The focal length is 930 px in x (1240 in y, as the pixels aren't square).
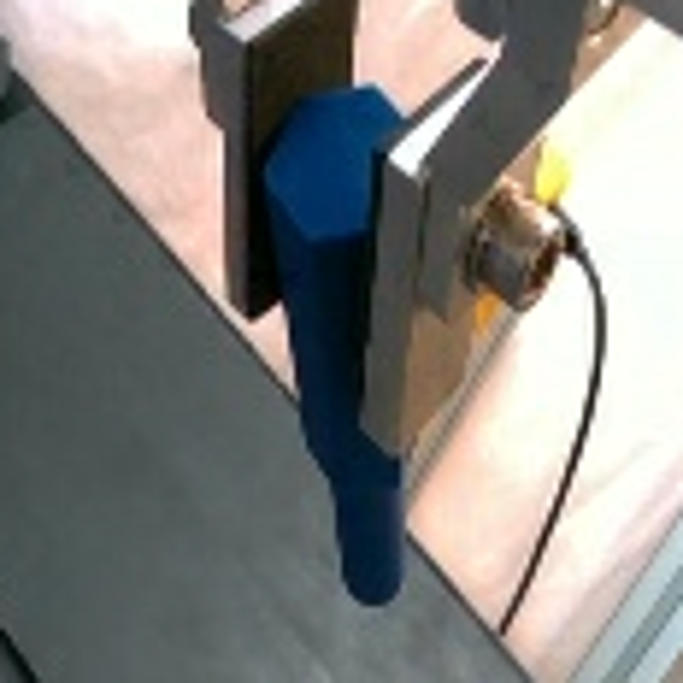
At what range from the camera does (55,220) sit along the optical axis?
0.625m

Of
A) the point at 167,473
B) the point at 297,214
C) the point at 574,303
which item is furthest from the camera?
the point at 574,303

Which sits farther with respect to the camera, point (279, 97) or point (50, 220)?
point (50, 220)

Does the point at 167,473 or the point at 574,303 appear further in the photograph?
the point at 574,303

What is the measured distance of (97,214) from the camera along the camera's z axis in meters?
0.628

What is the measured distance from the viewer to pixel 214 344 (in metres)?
0.584

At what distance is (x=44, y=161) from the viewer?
0.649 meters

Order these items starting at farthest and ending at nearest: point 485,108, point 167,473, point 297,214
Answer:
point 167,473, point 297,214, point 485,108

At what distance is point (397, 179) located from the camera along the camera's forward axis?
115 millimetres

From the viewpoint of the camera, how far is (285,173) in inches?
5.41

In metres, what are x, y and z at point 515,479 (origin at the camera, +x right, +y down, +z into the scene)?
(0.108, 0.066, 0.580)

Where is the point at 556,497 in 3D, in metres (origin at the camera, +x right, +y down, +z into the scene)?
(0.130, 0.072, 0.563)

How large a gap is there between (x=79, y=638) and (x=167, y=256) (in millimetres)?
211

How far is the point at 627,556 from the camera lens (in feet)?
1.832

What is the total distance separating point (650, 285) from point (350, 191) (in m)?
0.464

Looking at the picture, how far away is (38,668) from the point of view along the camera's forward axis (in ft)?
1.567

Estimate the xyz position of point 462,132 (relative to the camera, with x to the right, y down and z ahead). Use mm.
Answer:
(14, -18, 111)

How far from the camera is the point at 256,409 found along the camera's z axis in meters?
0.563

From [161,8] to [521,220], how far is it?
2.023ft

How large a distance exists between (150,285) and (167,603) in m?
0.173

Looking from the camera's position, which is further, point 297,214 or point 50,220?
point 50,220

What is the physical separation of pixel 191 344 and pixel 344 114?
0.453m

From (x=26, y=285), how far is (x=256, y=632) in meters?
0.239
